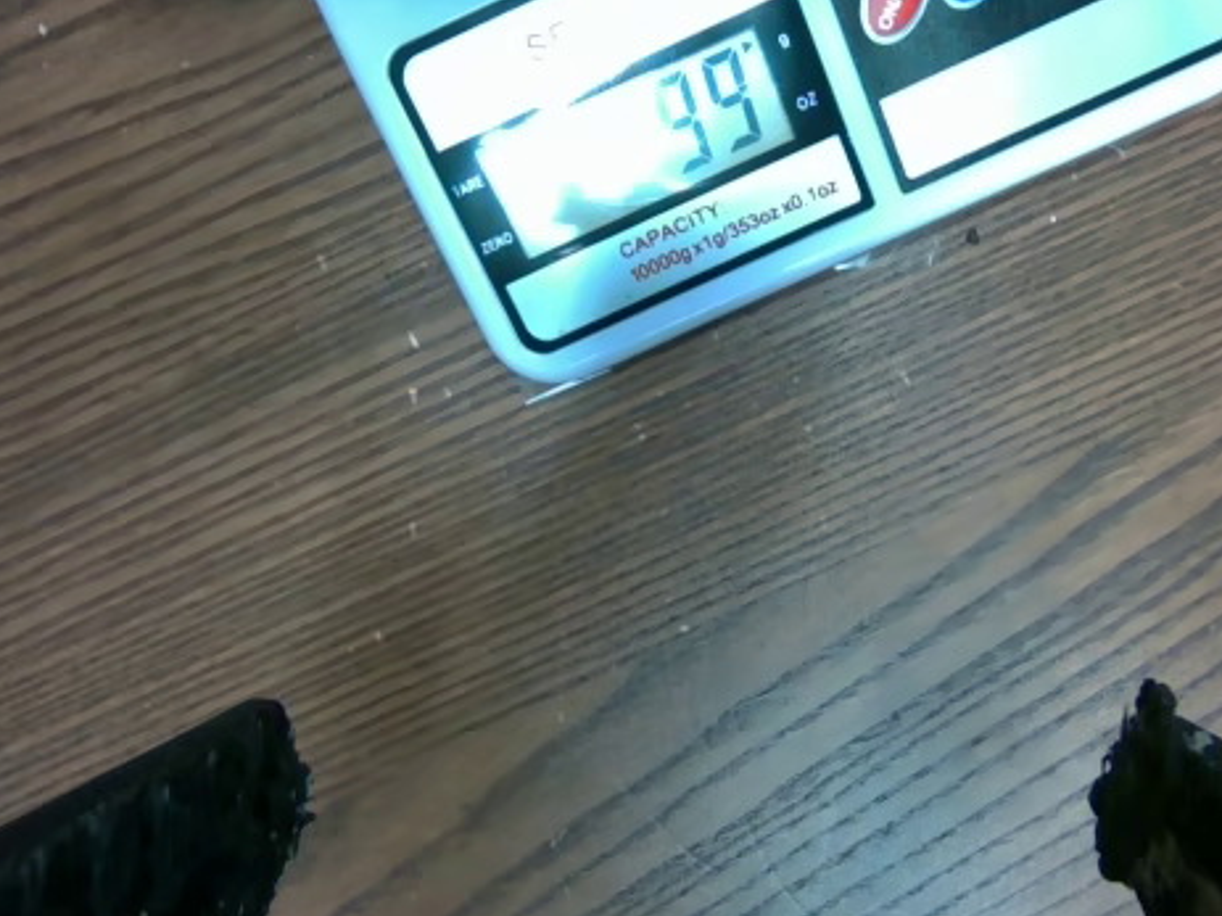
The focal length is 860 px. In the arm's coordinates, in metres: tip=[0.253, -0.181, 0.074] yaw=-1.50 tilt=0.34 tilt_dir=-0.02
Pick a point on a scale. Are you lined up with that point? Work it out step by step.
Scale: at (674, 133)
Where the gripper would land: (704, 563)
Gap right in the image ≈ -0.006 m
Gap up in the image ≈ 0.082 m
Image right, in the arm's axes = (cos(yaw), sin(yaw)) = (cos(-1.50), sin(-1.50)) = (0.071, -0.997)
Image up, in the arm's axes = (-sin(yaw), cos(yaw)) = (0.997, 0.071)
Move = gap right × image right + gap up × image up = -0.006 × (0.071, -0.997) + 0.082 × (0.997, 0.071) = (0.081, 0.012) m
New position = tip + move = (0.253, -0.181) + (0.081, 0.012) = (0.334, -0.169) m
Distance to move = √(0.081² + 0.012²) = 0.082 m
Lined up (within 0.02 m)? 0.082 ≥ 0.02, so no
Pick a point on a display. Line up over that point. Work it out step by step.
Display: at (587, 159)
Where the gripper would land: (704, 563)
Gap right in the image ≈ -0.022 m
Gap up in the image ≈ 0.077 m
Image right, in the arm's axes = (cos(yaw), sin(yaw)) = (cos(-1.50), sin(-1.50)) = (0.071, -0.997)
Image up, in the arm's axes = (-sin(yaw), cos(yaw)) = (0.997, 0.071)
Move = gap right × image right + gap up × image up = -0.022 × (0.071, -0.997) + 0.077 × (0.997, 0.071) = (0.075, 0.027) m
New position = tip + move = (0.253, -0.181) + (0.075, 0.027) = (0.328, -0.154) m
Distance to move = √(0.075² + 0.027²) = 0.080 m
Lined up before moving (within 0.02 m)? 0.080 ≥ 0.02, so no
